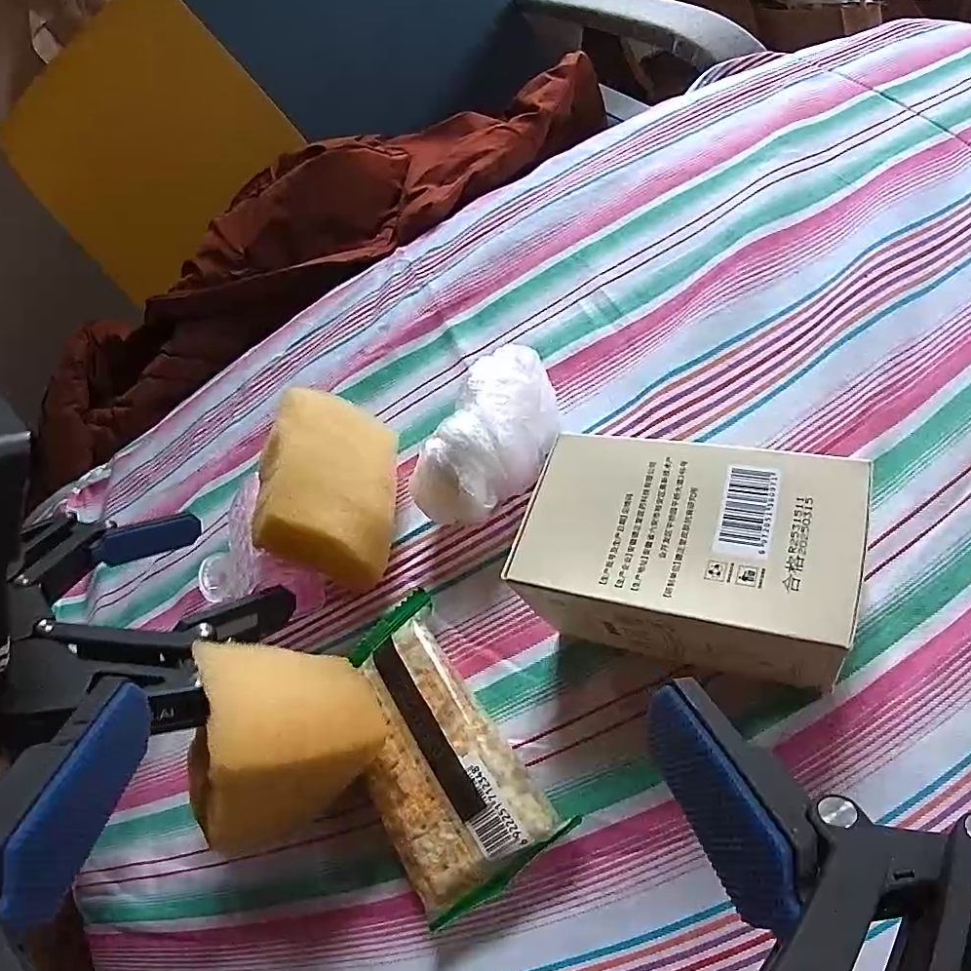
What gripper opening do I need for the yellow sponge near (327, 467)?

5.4 cm

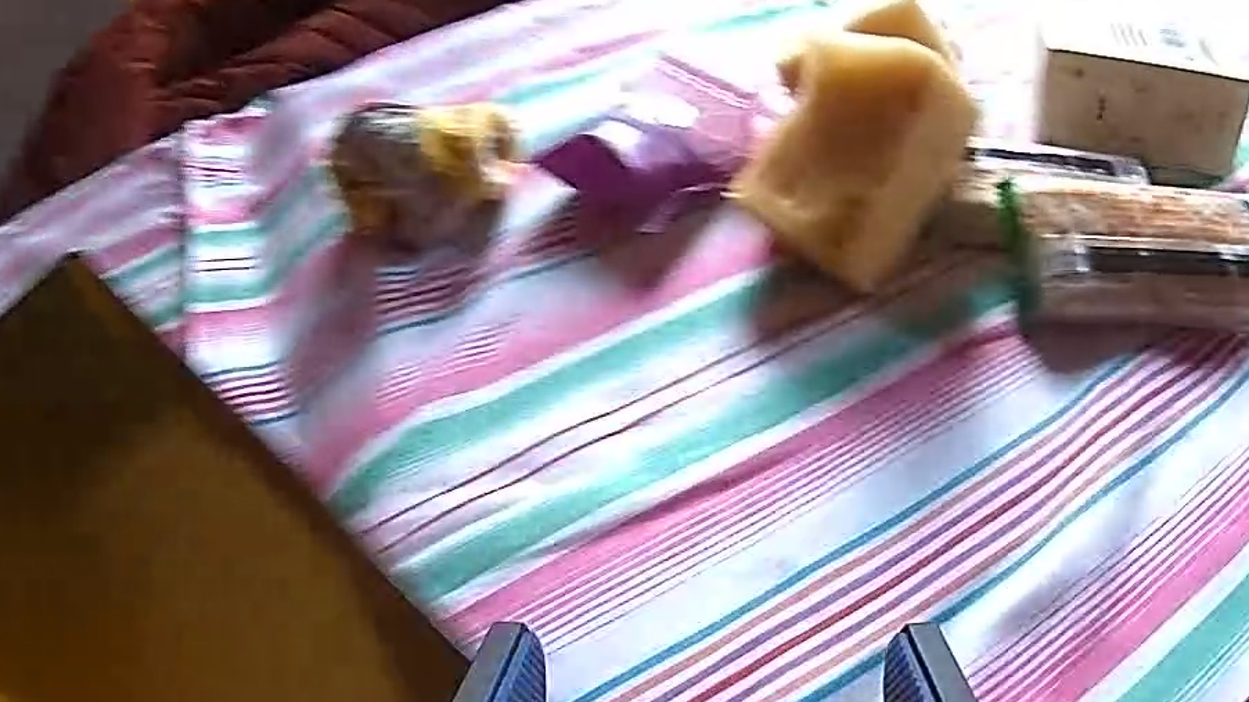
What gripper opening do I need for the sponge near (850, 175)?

5.7 cm

